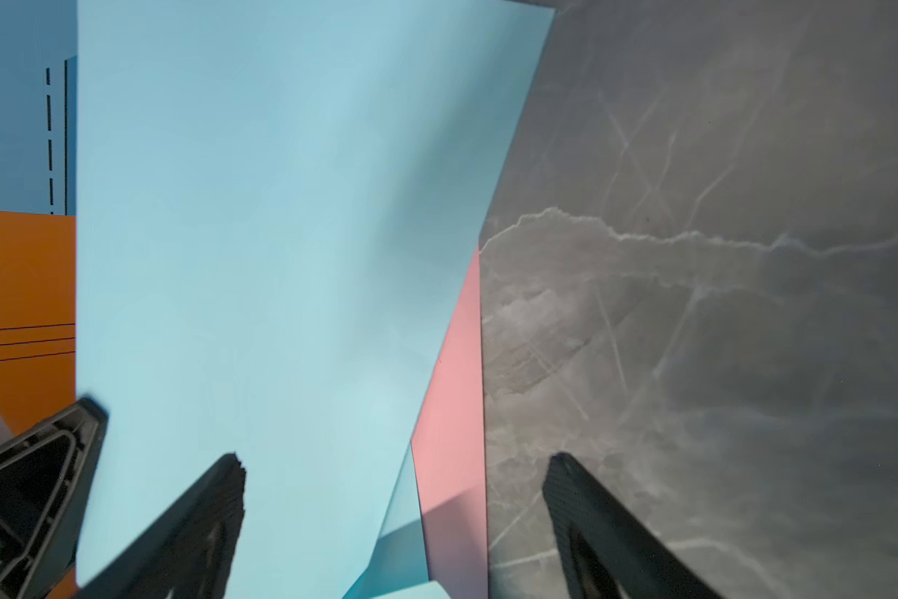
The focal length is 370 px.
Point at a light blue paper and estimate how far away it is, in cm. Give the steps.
Position in the image: (303, 92)
Endpoints: (78, 269), (464, 274)
Apparent span = sqrt((464 - 78)**2 + (274 - 269)**2) = 386 px
True span ~ 18.8 cm
Distance from the camera = focal length * true span / apparent span = 370 * 18.8 / 386 = 18.0 cm
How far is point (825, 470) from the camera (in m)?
0.09
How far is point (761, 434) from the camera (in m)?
0.10
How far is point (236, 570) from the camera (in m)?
0.20
